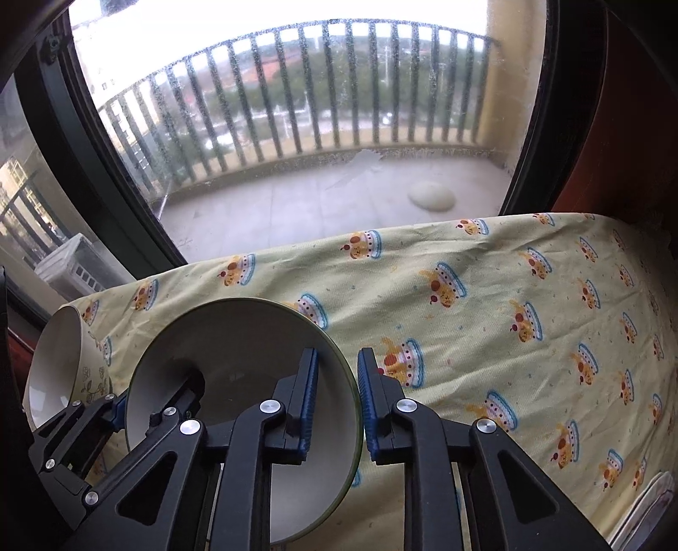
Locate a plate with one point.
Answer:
(653, 505)

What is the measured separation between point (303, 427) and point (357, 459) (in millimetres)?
34

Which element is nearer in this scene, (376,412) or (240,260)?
(376,412)

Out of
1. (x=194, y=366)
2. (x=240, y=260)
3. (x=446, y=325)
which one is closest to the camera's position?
(x=194, y=366)

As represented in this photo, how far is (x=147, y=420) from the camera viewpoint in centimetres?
10.4

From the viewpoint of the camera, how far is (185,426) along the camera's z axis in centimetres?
6.4

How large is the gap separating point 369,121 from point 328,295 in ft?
0.921

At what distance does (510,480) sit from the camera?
0.045 metres

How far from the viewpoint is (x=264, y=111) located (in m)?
0.291

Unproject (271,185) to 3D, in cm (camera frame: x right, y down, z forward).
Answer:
(-10.7, -17.3, 39.6)

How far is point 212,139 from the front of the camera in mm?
309

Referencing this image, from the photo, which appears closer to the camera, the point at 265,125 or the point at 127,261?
the point at 265,125

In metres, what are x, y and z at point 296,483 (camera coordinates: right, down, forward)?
(-0.020, 0.096, 0.103)

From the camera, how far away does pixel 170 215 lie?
40.1cm

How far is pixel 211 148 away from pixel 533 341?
1.521 ft

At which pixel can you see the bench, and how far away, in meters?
(487, 297), 0.197 meters

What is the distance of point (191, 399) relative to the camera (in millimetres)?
118

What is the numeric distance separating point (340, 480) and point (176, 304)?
213 mm

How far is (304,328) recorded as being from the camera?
12.5 centimetres
